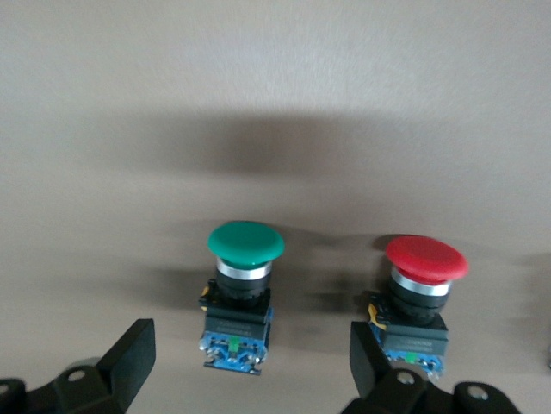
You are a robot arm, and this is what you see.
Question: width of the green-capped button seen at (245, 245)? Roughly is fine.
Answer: 39 mm

